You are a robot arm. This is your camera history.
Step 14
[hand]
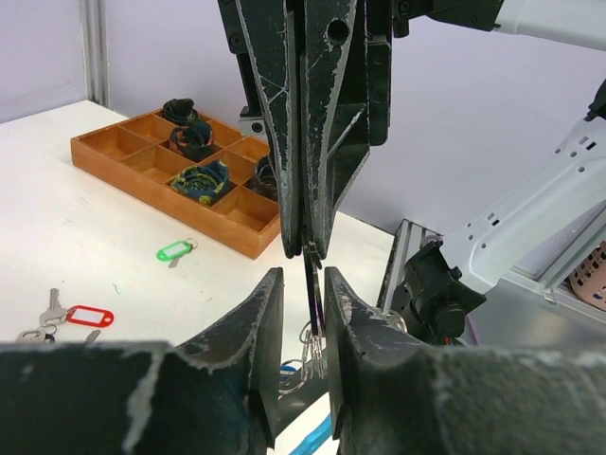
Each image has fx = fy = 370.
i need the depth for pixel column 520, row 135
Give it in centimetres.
Depth: 61.2 cm.
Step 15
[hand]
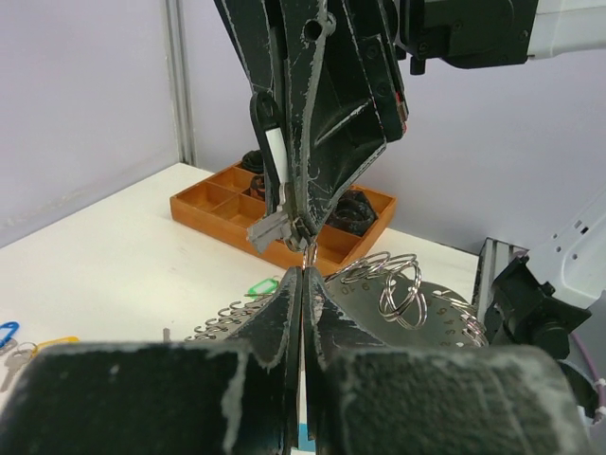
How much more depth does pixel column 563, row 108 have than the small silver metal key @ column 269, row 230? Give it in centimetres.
46.1 cm more distance.
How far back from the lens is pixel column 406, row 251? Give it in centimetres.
Roughly 66.9 cm from the viewpoint.
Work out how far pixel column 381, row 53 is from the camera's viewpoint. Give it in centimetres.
16.7 cm, roughly.
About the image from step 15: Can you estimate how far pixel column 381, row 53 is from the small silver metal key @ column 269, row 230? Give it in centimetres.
roughly 10.5 cm
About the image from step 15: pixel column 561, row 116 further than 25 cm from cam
Yes
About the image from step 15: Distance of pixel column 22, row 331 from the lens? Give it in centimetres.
Its depth is about 46.1 cm.
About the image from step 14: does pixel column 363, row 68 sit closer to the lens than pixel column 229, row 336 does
No
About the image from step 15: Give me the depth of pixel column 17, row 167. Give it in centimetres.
Close to 60.0 cm.
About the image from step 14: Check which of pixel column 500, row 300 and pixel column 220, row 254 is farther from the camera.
Pixel column 500, row 300 sits farther back.
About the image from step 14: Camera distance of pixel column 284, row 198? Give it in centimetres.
Looks like 13.3 cm.
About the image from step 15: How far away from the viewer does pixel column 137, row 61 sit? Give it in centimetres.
That's 74.5 cm.
